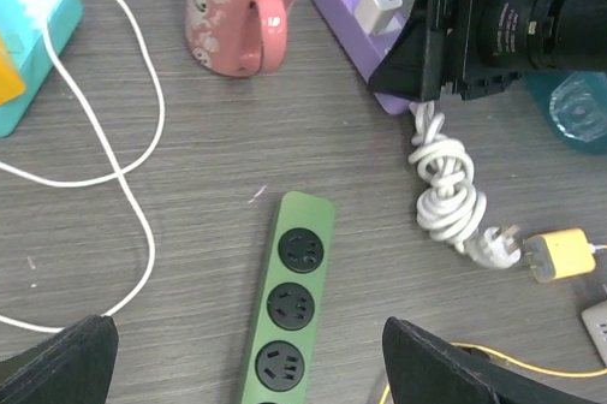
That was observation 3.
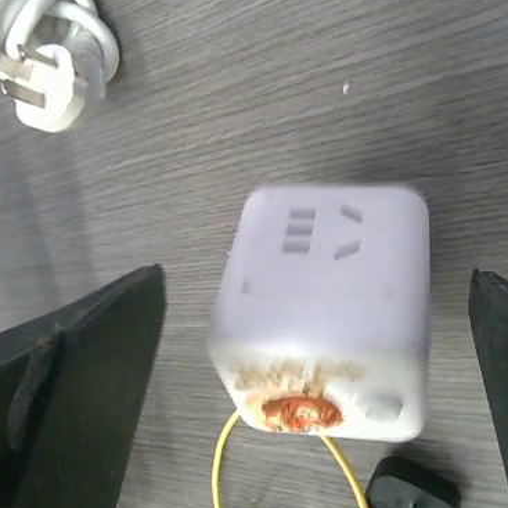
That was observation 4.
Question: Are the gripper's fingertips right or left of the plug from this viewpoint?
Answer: right

